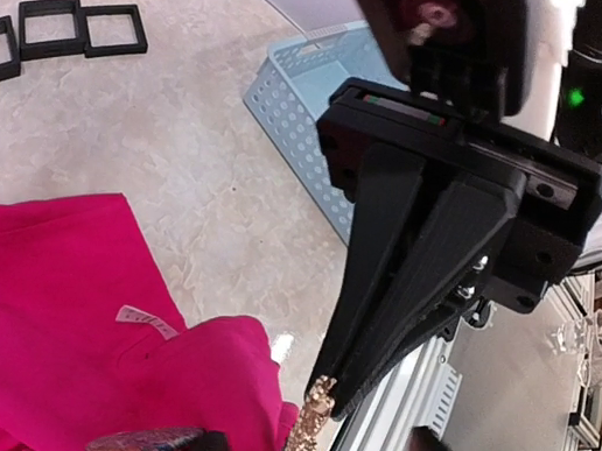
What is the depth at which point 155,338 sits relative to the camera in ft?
0.982

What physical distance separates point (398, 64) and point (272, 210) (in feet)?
1.127

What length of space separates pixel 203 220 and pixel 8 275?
0.606ft

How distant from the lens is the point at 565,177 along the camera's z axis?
0.346ft

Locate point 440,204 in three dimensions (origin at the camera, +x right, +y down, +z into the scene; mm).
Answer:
(38, -6, 107)

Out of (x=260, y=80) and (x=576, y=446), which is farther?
(x=576, y=446)

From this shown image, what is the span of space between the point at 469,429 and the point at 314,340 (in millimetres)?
278

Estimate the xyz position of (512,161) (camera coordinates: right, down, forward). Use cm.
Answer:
(6.3, -2.0, 11.0)

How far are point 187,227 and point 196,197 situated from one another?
0.032m

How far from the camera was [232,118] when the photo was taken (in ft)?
1.423

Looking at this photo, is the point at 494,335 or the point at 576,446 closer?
the point at 494,335

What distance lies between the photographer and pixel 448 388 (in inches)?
18.74

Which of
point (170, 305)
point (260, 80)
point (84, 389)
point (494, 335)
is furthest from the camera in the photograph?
point (494, 335)

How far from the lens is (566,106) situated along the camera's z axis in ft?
0.534

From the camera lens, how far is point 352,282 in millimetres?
110

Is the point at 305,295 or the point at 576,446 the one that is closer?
the point at 305,295

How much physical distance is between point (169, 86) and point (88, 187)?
0.144 meters

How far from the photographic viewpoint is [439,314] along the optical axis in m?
0.134

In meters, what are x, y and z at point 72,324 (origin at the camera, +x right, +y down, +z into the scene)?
(-0.174, 0.074, 0.272)

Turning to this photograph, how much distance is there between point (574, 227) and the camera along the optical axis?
4.40 inches

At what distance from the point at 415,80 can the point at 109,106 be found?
0.356 meters

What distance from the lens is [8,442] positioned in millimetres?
211

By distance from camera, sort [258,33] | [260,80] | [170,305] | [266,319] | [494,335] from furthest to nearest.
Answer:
1. [494,335]
2. [258,33]
3. [260,80]
4. [266,319]
5. [170,305]
